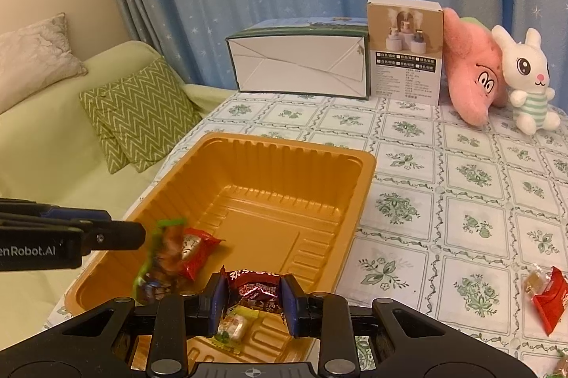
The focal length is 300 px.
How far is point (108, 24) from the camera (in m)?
1.193
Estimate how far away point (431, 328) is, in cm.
6.7
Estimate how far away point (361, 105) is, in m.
0.481
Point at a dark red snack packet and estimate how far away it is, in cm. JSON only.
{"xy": [255, 285], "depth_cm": 13.7}
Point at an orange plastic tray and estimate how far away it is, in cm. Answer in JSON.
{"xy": [293, 147], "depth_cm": 32.1}
